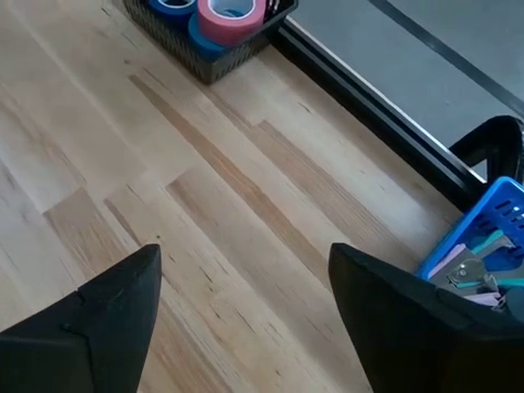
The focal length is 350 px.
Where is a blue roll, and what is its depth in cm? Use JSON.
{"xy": [209, 48], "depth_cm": 32.4}
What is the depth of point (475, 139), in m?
0.332
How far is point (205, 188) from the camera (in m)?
0.301
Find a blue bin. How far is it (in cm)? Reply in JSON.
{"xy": [510, 211], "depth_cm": 26.4}
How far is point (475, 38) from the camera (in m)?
1.596
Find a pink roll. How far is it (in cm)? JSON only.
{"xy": [230, 18], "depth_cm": 30.7}
